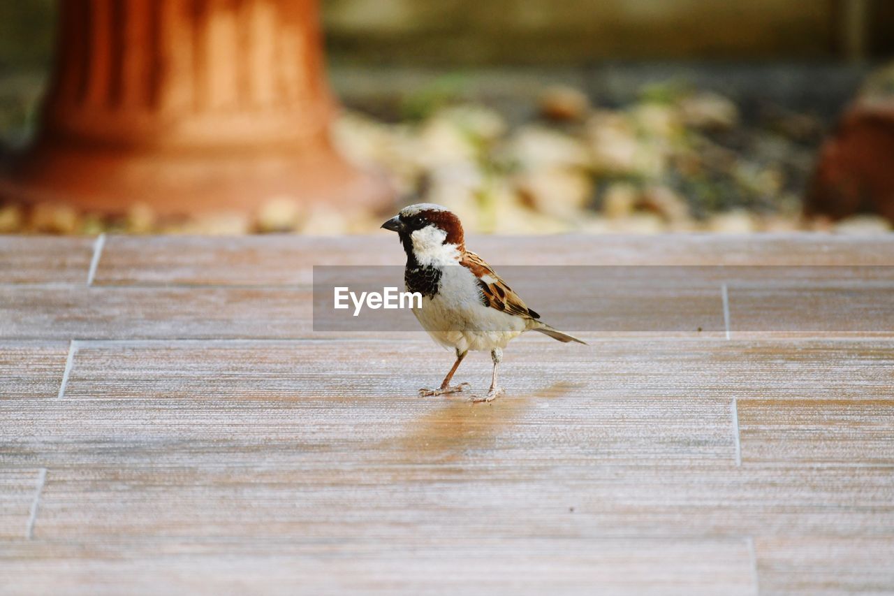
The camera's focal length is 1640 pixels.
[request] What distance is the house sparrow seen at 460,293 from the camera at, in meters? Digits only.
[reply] 1.005
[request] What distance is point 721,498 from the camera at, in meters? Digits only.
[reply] 0.973
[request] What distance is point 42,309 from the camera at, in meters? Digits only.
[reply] 1.184
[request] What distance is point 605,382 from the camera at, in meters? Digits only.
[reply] 1.103
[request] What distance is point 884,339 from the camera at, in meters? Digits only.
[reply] 1.153
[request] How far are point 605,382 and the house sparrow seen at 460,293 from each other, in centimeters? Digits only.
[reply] 15.2
